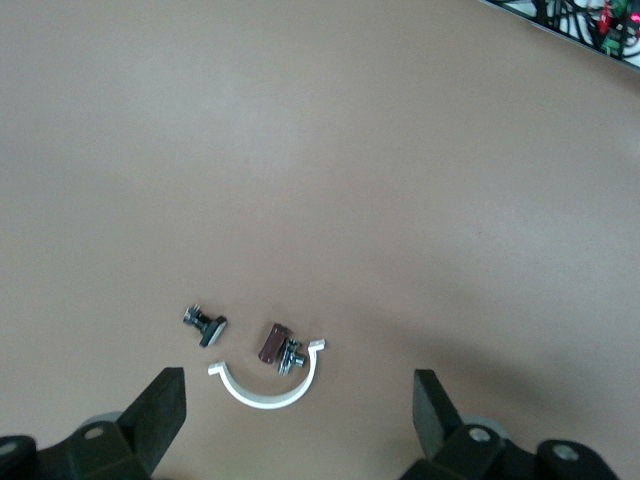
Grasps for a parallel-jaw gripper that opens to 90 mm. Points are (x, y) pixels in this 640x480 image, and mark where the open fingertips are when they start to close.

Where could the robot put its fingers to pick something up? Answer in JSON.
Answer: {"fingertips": [[261, 365], [299, 332]]}

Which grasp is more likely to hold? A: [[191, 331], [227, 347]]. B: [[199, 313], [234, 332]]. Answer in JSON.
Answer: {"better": "A", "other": "finger_hits_object"}

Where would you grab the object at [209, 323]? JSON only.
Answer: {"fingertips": [[179, 316], [226, 335]]}

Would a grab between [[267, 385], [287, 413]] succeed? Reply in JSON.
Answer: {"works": true}

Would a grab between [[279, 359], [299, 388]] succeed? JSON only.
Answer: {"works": false, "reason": "finger_hits_object"}

